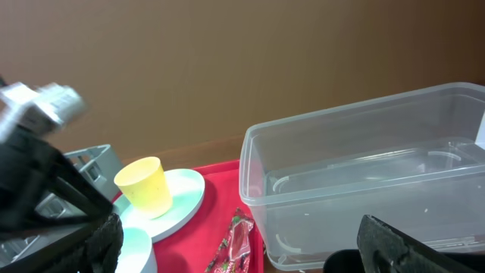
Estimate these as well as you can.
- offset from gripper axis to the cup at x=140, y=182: 5.9 inches to the left / 5.7 inches down
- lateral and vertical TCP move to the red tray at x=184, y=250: 3.0 inches to the left / 8.3 inches down
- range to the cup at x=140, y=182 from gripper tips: 12.3 inches
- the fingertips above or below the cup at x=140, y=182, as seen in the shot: below
